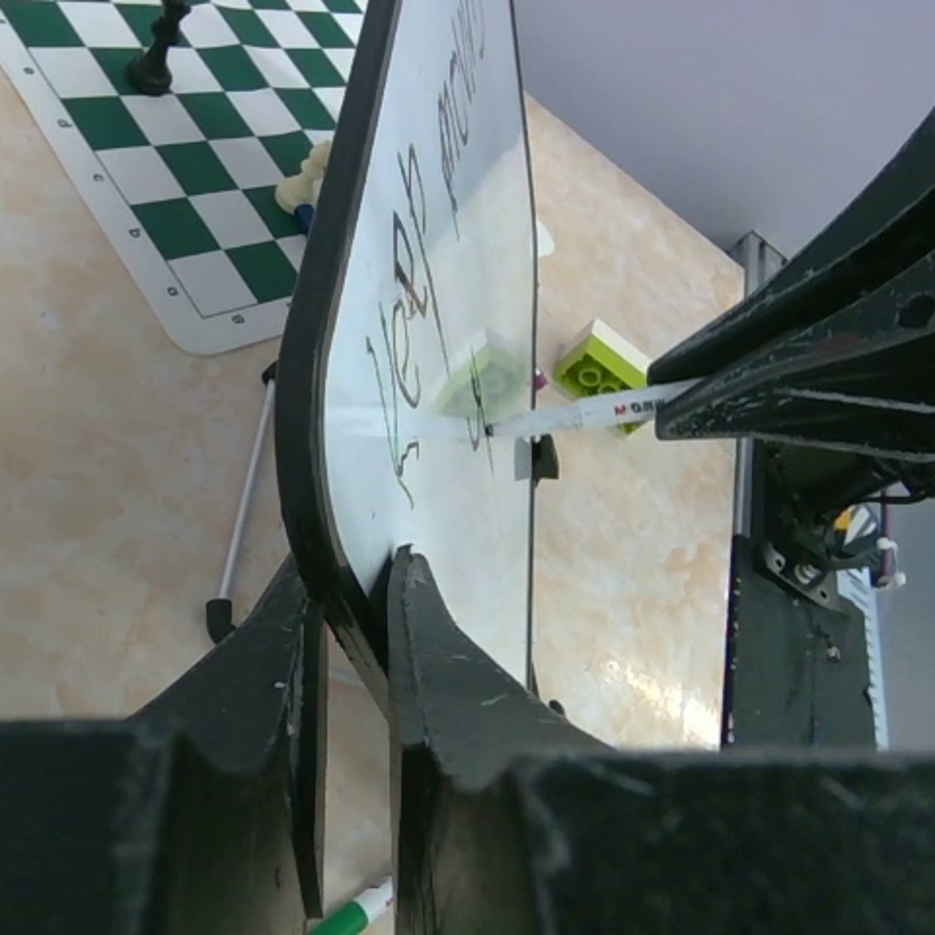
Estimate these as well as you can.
[request] If you stood in front of the camera, facing it, which way, left or right, would you turn your head to look straight at the white marker @ (624, 408)?
[reply] left
[request] To blur out the white marker @ (624, 408) for privacy, which half of the image should I blur, left or right?
[reply] right
